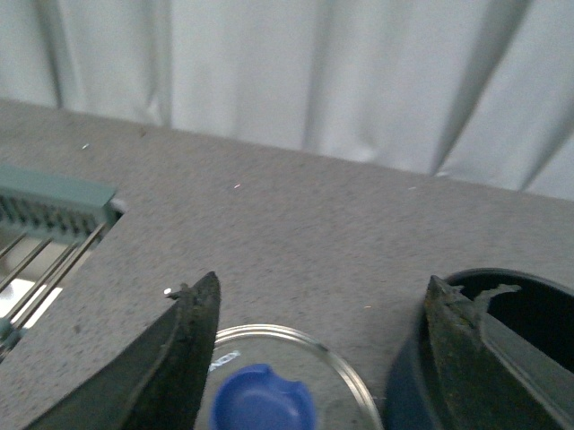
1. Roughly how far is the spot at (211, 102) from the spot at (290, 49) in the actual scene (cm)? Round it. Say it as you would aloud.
Fourteen centimetres.
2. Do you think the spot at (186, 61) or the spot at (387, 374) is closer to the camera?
The spot at (387, 374).
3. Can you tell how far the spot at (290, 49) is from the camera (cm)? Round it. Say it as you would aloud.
Forty-three centimetres.
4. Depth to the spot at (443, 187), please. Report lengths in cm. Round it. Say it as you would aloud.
Forty-nine centimetres.
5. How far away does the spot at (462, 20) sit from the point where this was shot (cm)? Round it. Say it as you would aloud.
Thirty-seven centimetres.
